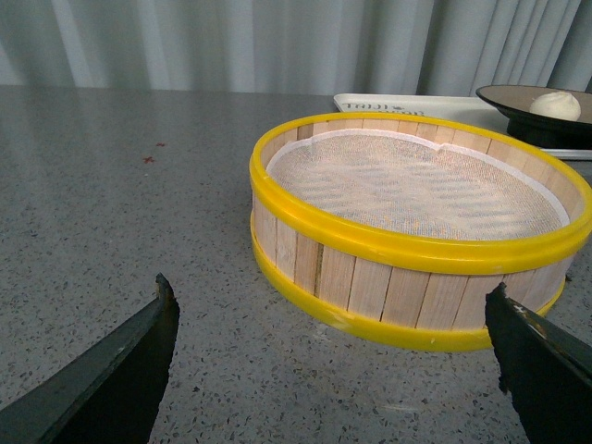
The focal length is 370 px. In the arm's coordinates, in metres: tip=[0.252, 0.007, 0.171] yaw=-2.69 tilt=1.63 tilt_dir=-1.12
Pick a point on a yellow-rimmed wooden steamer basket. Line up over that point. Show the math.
Yellow-rimmed wooden steamer basket: at (405, 290)
Going straight down, the gripper lands: below the image
Offset right in the image ≈ 0.045 m
Offset up in the image ≈ 0.065 m
Image right, in the arm's axes = (cos(yaw), sin(yaw)) = (cos(-2.69), sin(-2.69)) = (-0.900, -0.436)
Image up, in the arm's axes = (-sin(yaw), cos(yaw)) = (0.436, -0.900)
Move = offset right * image right + offset up * image up = 0.045 * (-0.900, -0.436) + 0.065 * (0.436, -0.900) = (-0.012, -0.078) m
Goal = tip + move = (0.252, 0.007) + (-0.012, -0.078) = (0.240, -0.071) m
Distance to move = sqrt((-0.012)^2 + (-0.078)^2) = 0.079 m
Lined up already (within 0.02 m)? 0.079 >= 0.02, so no
